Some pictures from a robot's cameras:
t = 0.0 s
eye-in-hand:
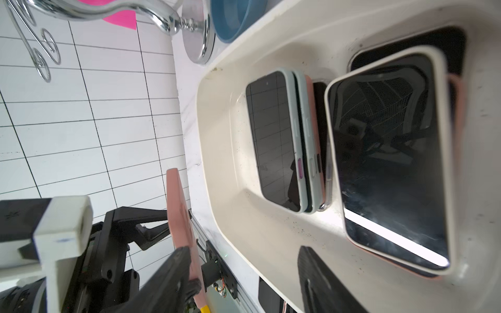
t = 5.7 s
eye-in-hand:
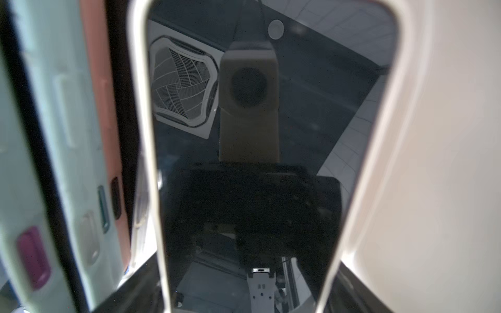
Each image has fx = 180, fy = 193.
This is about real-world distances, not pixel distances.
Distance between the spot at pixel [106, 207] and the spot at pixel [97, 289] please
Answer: 33mm
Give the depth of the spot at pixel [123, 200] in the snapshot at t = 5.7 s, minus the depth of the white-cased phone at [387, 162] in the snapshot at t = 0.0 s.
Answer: -46mm
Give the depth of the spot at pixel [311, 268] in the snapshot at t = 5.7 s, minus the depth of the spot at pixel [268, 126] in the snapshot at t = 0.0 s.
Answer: -136mm
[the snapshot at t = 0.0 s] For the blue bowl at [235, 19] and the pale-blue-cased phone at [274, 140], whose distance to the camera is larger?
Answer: The blue bowl
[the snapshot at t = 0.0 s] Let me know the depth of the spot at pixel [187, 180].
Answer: 793mm
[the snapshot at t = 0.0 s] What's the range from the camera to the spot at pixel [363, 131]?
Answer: 144mm
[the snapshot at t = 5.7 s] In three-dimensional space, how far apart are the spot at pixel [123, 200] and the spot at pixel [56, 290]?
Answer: 37mm
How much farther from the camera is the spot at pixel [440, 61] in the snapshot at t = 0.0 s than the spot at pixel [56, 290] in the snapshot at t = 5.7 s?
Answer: 42mm
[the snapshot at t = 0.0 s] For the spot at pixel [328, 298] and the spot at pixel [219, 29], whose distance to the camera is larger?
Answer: The spot at pixel [219, 29]
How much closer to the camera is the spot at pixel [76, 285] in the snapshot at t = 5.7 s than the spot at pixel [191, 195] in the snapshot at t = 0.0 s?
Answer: 697mm
